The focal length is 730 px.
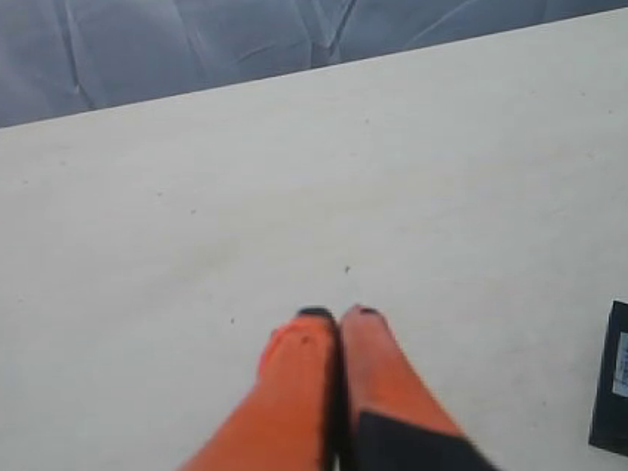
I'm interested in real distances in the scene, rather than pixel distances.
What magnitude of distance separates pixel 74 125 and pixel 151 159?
0.316 feet

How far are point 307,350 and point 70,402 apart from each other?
1.340 feet

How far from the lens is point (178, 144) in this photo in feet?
2.050

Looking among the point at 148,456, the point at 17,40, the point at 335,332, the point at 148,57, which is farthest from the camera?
the point at 148,57

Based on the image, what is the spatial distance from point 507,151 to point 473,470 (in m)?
0.528

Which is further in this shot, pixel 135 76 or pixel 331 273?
pixel 135 76

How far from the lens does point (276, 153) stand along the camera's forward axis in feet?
1.985

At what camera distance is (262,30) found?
79.5cm

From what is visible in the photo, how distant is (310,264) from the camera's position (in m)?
0.523

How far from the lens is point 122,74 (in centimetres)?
79.3

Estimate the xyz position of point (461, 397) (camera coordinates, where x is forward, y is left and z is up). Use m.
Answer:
(0.444, -0.088, -0.096)

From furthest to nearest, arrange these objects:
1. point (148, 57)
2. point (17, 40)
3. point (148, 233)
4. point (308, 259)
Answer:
point (148, 57), point (17, 40), point (148, 233), point (308, 259)

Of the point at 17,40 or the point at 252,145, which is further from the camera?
the point at 17,40

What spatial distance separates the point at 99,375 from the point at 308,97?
303mm

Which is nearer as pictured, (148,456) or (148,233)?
(148,456)

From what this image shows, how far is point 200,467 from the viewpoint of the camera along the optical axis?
75 mm

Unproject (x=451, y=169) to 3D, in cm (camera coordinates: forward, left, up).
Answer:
(57.0, -10.8, 5.2)

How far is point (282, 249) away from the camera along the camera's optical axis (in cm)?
53.5

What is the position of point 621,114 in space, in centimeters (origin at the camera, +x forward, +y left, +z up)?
(59.4, -25.5, 10.0)

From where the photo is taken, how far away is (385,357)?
100mm

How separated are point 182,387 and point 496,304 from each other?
208mm

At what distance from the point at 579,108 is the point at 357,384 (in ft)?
1.863

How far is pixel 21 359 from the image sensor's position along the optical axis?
1.629 ft
